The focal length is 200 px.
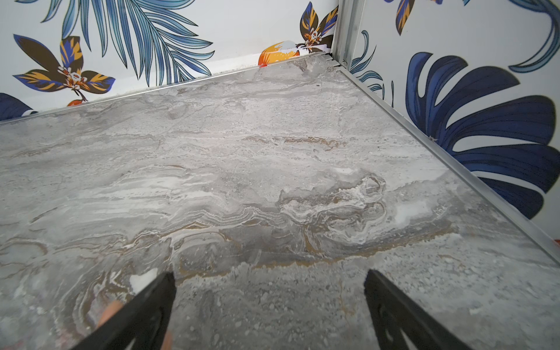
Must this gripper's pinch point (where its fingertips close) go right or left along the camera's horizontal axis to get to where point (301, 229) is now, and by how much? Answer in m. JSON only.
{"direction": "right", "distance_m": 0.026}

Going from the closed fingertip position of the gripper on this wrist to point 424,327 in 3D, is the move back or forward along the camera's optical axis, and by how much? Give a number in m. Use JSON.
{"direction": "back", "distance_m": 0.034}

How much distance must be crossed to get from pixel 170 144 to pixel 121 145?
0.07m

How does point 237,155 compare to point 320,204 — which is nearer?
point 320,204

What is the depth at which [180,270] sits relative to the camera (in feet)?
0.53

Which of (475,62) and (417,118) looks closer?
(475,62)

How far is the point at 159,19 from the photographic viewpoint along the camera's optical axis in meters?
0.34

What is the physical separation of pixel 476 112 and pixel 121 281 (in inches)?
15.48

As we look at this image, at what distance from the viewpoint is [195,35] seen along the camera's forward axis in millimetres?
364

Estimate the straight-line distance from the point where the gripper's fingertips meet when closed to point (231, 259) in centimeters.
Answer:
7.9

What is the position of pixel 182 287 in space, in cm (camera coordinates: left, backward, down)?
(6.9, -15.2, 8.4)

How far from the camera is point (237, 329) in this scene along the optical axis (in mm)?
134

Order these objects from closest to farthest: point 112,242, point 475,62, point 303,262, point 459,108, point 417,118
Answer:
point 303,262 < point 112,242 < point 475,62 < point 459,108 < point 417,118

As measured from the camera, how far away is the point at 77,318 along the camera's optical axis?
0.14 metres

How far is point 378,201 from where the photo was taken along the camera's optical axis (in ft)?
0.62

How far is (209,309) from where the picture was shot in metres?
0.14

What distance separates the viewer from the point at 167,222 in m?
0.19

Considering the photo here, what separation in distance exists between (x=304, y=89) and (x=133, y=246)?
0.31 meters

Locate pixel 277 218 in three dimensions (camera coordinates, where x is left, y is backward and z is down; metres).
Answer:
(-0.006, -0.184, 0.042)

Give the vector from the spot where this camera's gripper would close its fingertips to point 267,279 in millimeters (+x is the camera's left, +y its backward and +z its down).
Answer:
(4, -58, 28)

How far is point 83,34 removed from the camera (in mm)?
320

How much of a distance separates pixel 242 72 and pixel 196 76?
9.5 cm

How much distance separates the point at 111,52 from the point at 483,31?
53.1 cm

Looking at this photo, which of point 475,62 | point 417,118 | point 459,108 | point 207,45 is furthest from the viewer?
point 207,45

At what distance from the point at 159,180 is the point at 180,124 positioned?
9.9cm

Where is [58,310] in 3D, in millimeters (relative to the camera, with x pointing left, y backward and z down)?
(161, -147, 98)

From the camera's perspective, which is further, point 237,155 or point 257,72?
point 257,72
